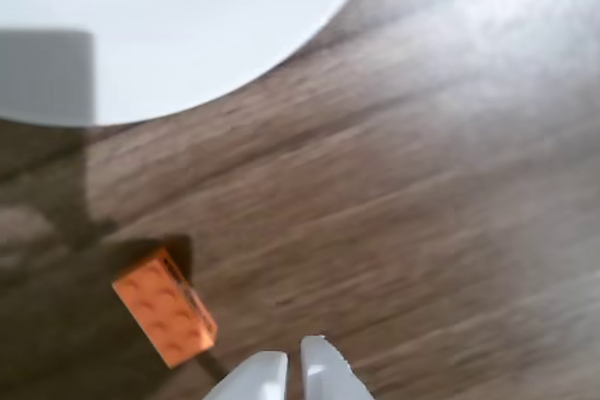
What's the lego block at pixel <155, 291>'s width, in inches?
Roughly 0.8 in

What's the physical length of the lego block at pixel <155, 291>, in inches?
Roughly 1.4 in

